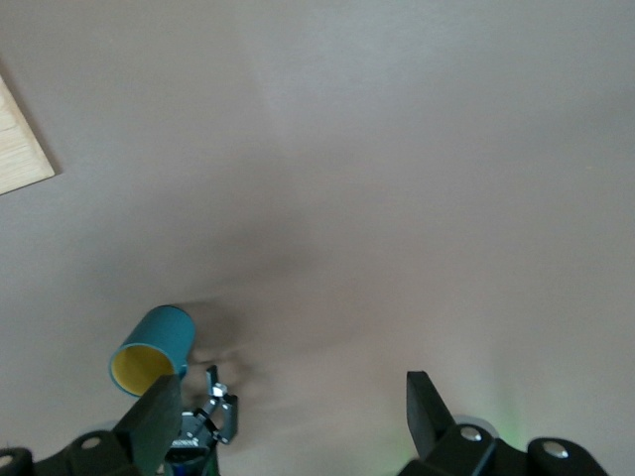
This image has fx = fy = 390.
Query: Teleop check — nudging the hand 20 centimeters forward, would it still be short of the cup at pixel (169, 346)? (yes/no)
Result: Yes.
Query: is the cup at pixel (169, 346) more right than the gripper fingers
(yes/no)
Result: No.
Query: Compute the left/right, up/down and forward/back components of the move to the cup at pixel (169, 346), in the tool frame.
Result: 16.9 centimeters to the left, 10.4 centimeters down, 29.1 centimeters forward.
